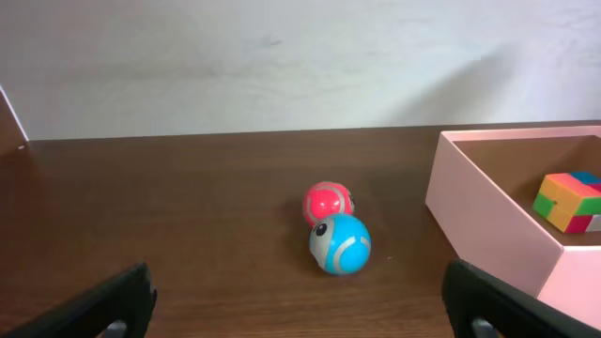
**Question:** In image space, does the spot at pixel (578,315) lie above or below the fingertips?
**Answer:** below

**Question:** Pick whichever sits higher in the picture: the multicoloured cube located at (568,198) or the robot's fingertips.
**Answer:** the multicoloured cube located at (568,198)

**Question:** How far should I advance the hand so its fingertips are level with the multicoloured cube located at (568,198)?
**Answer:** 215mm

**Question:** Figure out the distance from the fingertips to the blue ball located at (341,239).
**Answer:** 186mm

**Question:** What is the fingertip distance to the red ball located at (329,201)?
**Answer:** 235mm

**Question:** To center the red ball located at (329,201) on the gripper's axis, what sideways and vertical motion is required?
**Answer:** right: 30mm / down: 103mm

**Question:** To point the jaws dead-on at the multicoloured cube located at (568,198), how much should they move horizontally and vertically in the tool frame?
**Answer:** right: 295mm / down: 103mm

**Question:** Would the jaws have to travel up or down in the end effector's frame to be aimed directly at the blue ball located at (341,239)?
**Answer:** down

